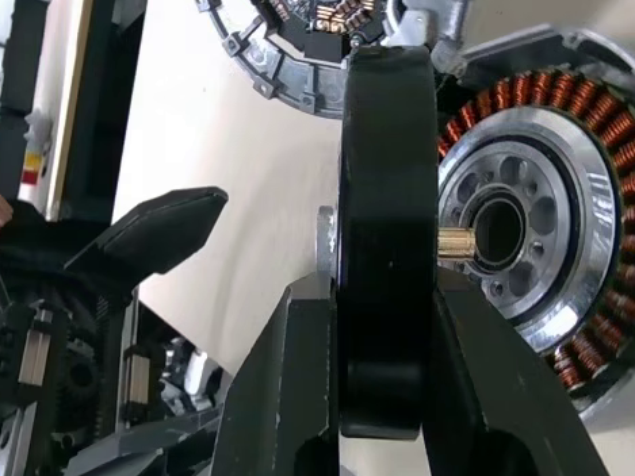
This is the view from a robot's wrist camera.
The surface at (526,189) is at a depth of 13 centimeters.
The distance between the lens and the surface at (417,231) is 8 centimeters.
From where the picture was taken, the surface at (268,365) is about 7 centimeters away.
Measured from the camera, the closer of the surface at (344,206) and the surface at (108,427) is the surface at (344,206).
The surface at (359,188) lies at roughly 8 centimeters from the camera.
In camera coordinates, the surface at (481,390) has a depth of 6 centimeters.
